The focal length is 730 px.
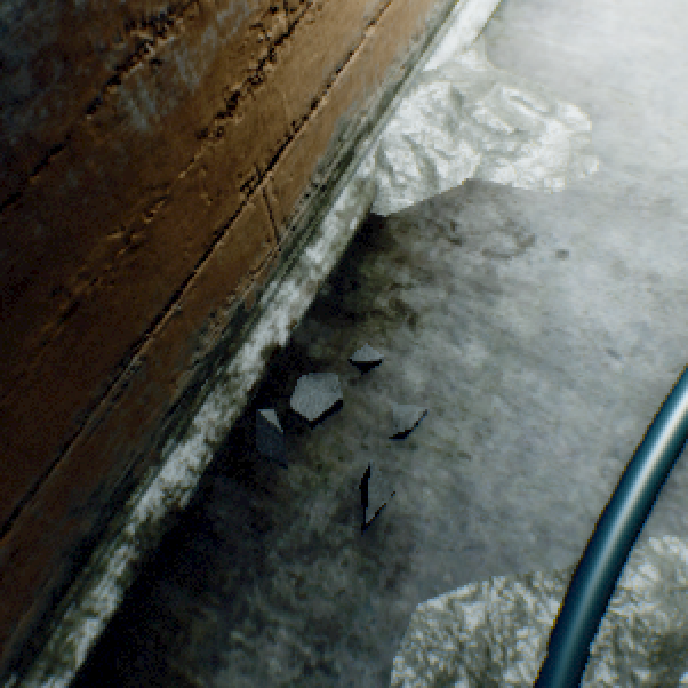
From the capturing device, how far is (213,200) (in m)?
1.74

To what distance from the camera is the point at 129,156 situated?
1.37 meters

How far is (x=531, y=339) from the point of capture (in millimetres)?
2343

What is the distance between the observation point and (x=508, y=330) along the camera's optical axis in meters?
2.36

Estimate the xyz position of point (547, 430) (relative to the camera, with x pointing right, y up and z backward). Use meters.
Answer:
(0.58, -0.23, -2.23)

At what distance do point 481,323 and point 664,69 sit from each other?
1265 mm

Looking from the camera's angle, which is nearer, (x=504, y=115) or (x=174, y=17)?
(x=174, y=17)

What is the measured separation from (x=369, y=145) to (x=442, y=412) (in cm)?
93

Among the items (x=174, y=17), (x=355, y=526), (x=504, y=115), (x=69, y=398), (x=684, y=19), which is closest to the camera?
(x=174, y=17)

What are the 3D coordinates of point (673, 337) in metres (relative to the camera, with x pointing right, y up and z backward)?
(0.98, 0.04, -2.31)

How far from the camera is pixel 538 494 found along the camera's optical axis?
2.17 meters

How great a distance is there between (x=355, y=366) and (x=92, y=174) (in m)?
1.22

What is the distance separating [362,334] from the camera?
239 cm

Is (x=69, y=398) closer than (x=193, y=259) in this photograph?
Yes

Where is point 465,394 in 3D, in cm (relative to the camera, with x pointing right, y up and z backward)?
(35, -13, -229)

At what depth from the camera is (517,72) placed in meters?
2.77

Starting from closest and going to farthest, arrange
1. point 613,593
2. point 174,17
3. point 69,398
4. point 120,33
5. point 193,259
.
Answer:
point 120,33, point 174,17, point 69,398, point 193,259, point 613,593

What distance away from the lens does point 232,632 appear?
6.84 ft

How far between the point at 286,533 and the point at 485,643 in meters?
0.58

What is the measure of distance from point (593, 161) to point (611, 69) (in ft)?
1.47

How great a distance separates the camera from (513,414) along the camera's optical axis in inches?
88.8

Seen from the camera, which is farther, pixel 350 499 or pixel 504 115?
pixel 504 115

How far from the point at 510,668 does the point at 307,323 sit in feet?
3.59
